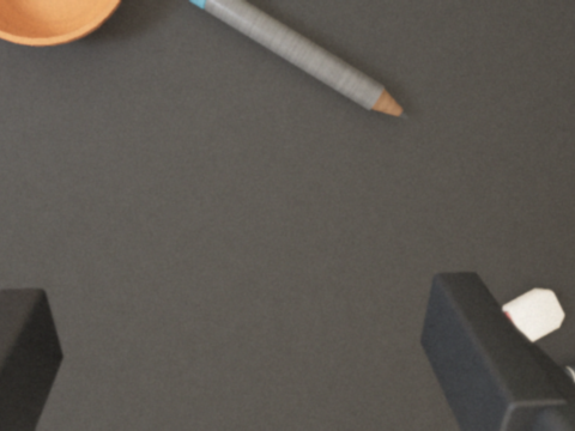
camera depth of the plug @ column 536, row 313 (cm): 30.1
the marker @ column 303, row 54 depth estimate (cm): 27.8
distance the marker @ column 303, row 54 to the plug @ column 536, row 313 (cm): 19.9
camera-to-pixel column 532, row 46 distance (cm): 30.7
